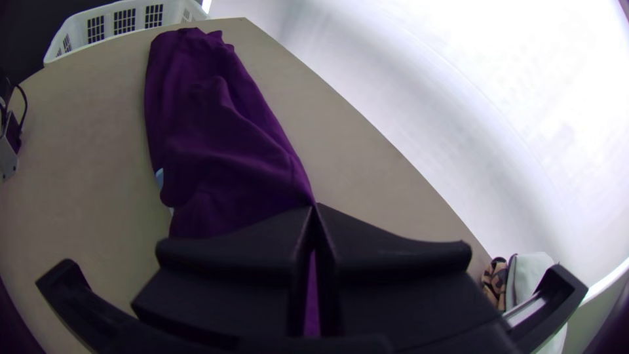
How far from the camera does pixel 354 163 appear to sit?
360mm

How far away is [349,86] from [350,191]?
1.034ft

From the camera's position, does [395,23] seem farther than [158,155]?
Yes

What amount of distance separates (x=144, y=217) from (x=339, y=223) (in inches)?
9.06

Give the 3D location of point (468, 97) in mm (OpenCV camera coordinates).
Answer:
(306, -106, 366)

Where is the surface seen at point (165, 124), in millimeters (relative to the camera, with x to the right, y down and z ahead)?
(-177, -31, 223)

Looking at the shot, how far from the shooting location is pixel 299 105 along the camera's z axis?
1.320 feet

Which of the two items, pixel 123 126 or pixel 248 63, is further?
pixel 248 63

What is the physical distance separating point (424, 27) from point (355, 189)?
350mm

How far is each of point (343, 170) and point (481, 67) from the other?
0.335m

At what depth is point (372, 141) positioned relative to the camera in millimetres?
417

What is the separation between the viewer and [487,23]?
276 millimetres

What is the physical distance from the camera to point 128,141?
0.735ft

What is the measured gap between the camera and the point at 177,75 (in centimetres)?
27.5

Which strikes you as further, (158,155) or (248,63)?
(248,63)

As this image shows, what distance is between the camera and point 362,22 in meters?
0.452

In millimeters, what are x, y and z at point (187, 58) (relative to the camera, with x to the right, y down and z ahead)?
(-209, -151, 303)

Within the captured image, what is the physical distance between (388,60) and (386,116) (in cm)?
13.1

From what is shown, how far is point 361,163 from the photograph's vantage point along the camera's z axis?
1.202 ft

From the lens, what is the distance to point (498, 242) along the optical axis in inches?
15.52

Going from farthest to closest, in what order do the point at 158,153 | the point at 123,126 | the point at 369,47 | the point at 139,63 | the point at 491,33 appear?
the point at 369,47, the point at 139,63, the point at 491,33, the point at 123,126, the point at 158,153

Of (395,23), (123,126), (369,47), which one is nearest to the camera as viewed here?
(123,126)

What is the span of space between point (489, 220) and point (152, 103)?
0.703m
